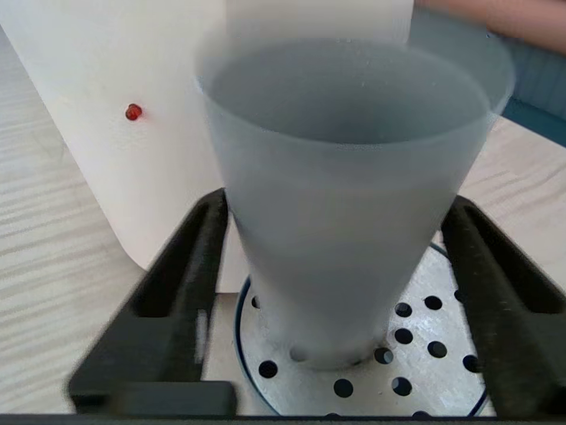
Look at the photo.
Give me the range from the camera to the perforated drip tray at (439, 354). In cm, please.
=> 18.8
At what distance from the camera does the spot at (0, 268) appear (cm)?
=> 30.9
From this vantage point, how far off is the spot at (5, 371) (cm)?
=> 24.2
